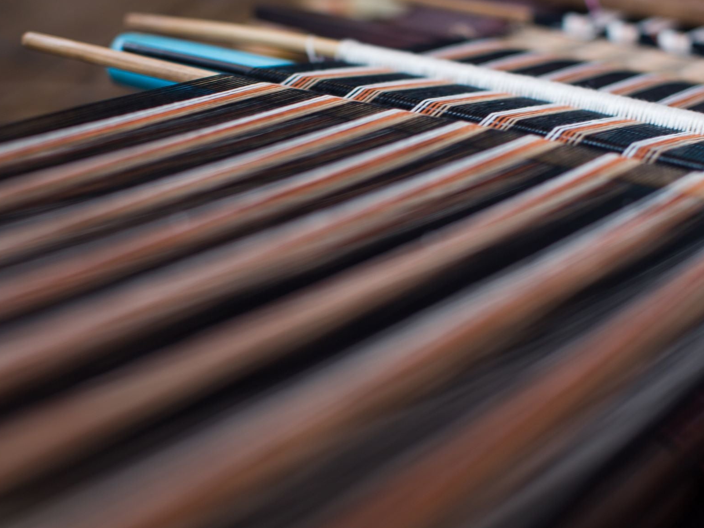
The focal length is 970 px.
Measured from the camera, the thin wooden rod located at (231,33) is 58.6 cm away.
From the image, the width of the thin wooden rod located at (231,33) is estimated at 1.0 cm.
